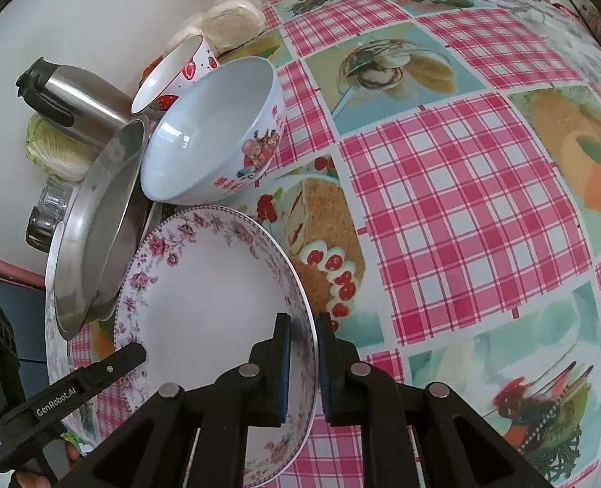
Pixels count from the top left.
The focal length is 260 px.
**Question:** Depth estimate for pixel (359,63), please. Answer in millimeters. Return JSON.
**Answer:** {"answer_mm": 166}

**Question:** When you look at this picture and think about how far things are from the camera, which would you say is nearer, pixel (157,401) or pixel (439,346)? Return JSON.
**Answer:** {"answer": "pixel (157,401)"}

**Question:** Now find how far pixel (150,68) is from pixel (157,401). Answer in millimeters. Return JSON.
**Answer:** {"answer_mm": 515}

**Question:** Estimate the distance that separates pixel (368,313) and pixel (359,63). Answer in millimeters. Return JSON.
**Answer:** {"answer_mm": 187}

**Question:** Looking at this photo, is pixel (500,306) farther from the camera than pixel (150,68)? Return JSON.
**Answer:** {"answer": false}

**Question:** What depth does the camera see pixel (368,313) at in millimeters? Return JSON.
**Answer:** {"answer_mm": 119}

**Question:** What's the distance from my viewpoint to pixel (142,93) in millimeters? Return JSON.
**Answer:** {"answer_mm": 230}

